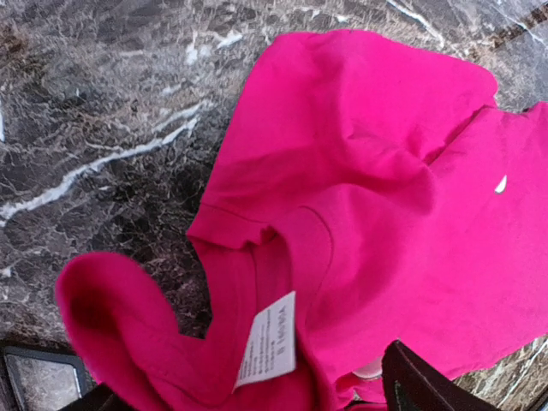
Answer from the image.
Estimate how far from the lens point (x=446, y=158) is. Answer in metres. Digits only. 0.183
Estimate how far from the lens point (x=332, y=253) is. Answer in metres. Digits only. 0.129
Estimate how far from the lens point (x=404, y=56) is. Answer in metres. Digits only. 0.191
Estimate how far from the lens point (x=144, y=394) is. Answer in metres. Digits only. 0.077
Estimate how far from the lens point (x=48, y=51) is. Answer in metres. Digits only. 0.151
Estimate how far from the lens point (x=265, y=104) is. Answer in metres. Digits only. 0.168
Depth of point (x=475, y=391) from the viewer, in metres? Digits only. 0.207
